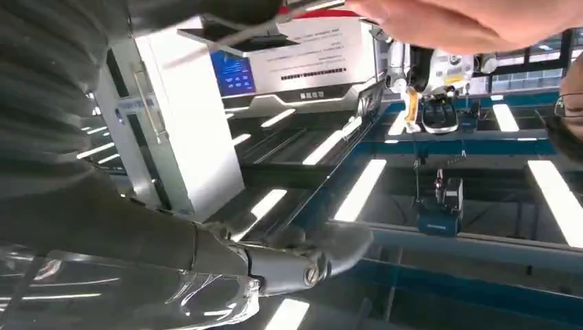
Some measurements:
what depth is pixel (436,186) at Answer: 6.8 ft.
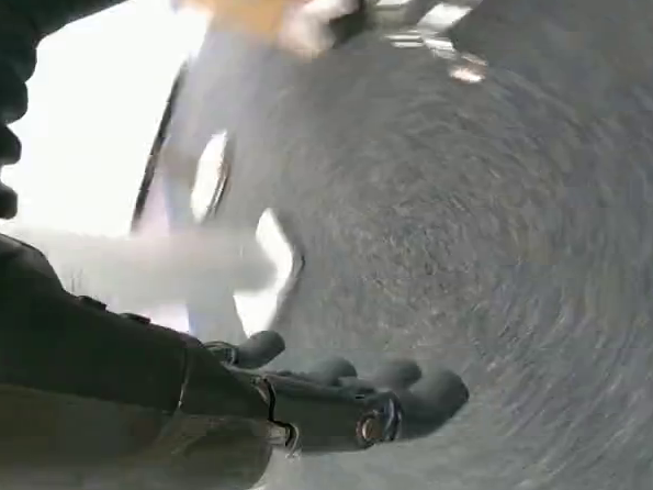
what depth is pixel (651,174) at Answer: 1.3 ft.
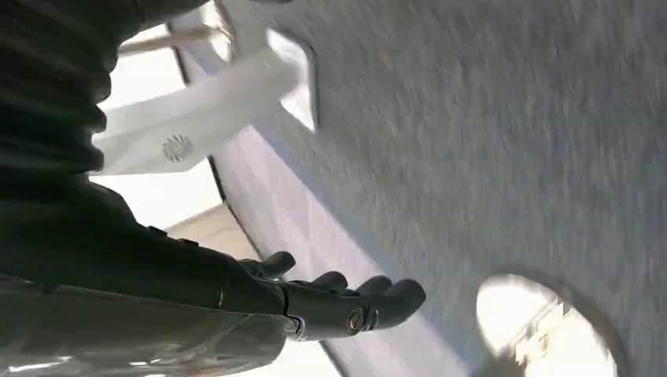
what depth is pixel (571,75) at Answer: 1.4 ft.
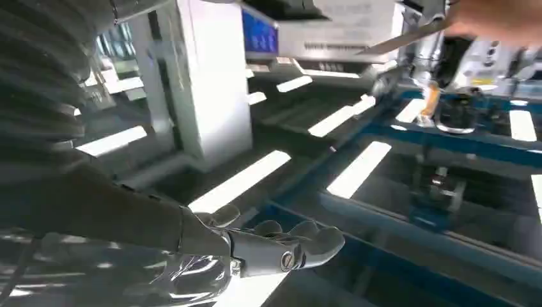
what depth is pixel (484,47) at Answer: 4.7 ft.
